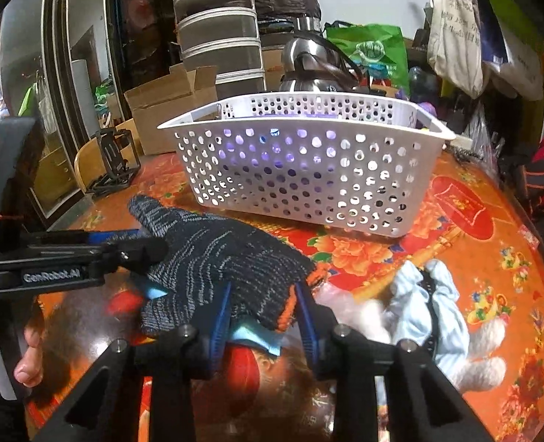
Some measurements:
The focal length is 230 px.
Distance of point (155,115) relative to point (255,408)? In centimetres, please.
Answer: 59.7 centimetres
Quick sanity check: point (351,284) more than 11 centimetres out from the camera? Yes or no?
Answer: yes
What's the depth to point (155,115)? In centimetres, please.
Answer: 46.9 centimetres
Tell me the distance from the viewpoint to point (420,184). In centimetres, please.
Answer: 16.5 centimetres
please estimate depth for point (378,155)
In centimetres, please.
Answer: 16.1 centimetres
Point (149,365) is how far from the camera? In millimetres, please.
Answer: 58 millimetres
